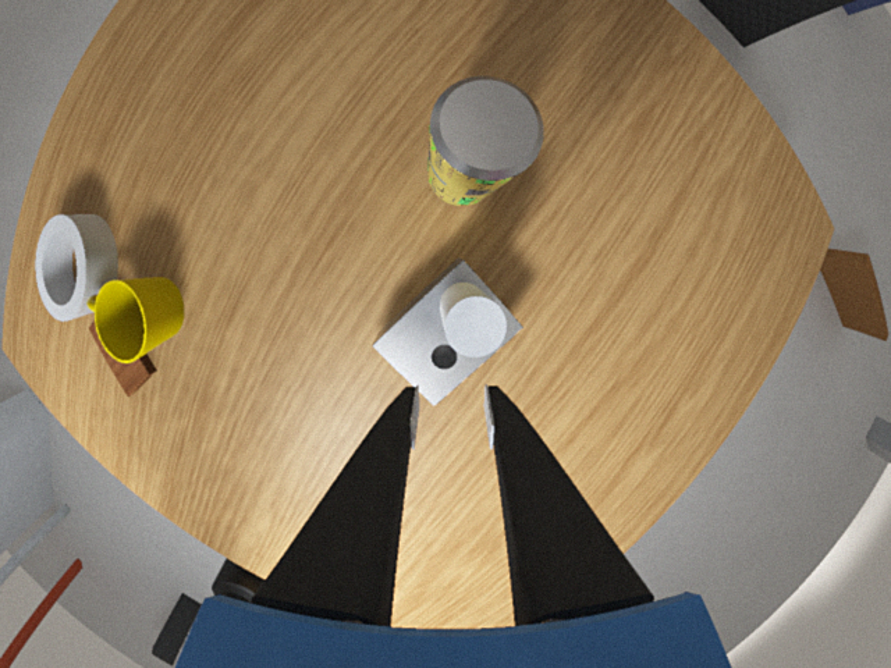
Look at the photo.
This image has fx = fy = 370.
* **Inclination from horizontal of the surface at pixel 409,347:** 0°
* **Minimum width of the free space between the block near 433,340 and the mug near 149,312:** 188 mm
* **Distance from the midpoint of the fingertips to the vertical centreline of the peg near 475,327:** 25 mm
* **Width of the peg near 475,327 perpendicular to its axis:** 33 mm
